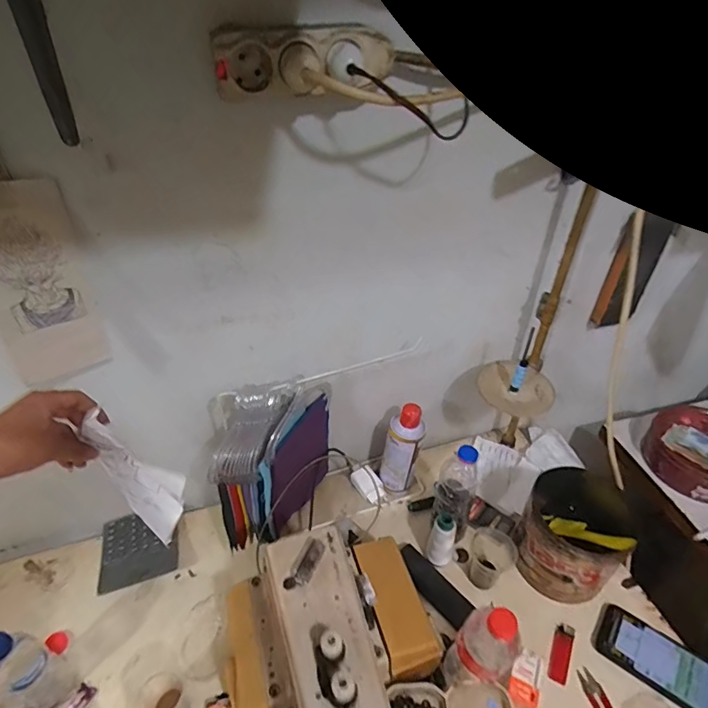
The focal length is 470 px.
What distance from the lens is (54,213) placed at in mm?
461

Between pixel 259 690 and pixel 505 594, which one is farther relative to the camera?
pixel 505 594

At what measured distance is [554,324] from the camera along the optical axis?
0.84m

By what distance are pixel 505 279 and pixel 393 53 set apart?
389 mm

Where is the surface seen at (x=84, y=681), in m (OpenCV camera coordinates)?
(-0.379, 0.461, 0.665)

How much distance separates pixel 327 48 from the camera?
42.3 cm

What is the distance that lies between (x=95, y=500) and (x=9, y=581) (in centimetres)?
16.4

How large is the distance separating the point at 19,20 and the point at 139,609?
0.76 meters

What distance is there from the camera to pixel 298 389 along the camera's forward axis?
695 millimetres

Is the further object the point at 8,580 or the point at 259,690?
the point at 8,580

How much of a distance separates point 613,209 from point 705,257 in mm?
269

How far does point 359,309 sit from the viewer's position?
0.66 metres

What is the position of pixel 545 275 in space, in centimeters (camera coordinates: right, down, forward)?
(30.3, -12.4, 74.8)

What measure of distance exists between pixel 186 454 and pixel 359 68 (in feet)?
1.96

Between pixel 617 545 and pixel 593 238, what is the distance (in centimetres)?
45.8

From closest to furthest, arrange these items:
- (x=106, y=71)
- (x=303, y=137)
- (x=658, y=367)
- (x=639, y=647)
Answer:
(x=106, y=71) < (x=303, y=137) < (x=639, y=647) < (x=658, y=367)

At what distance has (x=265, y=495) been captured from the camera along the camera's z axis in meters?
0.71

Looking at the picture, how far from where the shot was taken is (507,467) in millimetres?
937

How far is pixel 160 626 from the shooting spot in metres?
0.73

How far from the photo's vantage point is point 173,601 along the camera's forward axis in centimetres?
75.3

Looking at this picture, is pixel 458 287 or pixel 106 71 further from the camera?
pixel 458 287

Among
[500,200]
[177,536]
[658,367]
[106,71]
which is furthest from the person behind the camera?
[658,367]

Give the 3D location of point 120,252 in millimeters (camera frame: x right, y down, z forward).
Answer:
(-259, -113, 525)
